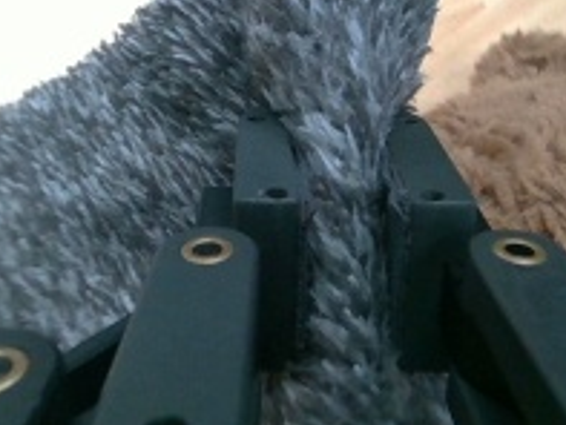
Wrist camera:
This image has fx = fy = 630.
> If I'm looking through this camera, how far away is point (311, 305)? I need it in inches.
Depth: 3.6 inches.
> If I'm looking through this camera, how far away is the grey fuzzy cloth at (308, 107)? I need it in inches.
Depth: 3.9 inches.
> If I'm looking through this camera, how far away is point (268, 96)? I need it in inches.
Depth: 4.1 inches.
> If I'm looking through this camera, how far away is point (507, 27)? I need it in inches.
Depth: 15.1 inches.
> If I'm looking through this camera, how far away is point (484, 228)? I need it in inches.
Depth: 3.4 inches.
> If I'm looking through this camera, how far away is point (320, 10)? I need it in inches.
Depth: 3.9 inches.
